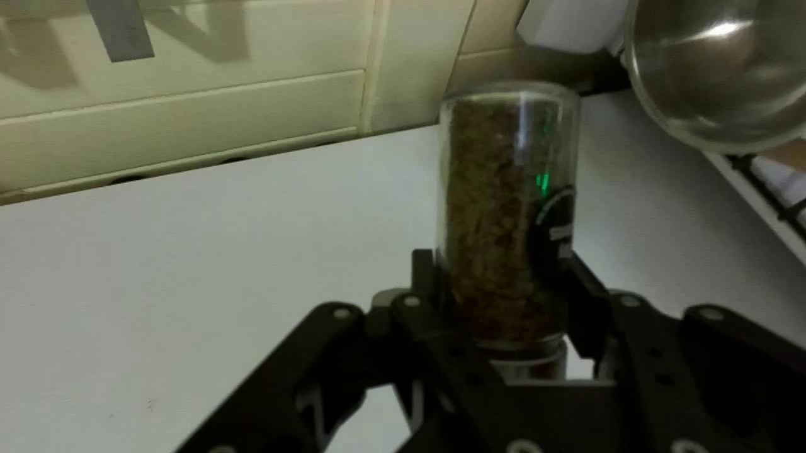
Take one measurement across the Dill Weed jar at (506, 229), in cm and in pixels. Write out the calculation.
Physical span ≈ 3.8 cm
Edge pixels: (438, 226), (571, 233)
Apparent span = √((571 − 438)² + (233 − 226)²) = 133 px
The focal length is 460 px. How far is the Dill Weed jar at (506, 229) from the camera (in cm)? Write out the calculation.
Depth = focal length × physical span ÷ apparent span = 460 × 3.8 ÷ 133 = 13.1 cm
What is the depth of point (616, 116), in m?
0.548
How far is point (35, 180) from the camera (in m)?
0.429
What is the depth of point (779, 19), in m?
0.352
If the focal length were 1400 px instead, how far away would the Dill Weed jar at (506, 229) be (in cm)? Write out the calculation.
Depth = focal length × physical span ÷ apparent span = 1400 × 3.8 ÷ 133 = 40.0 cm
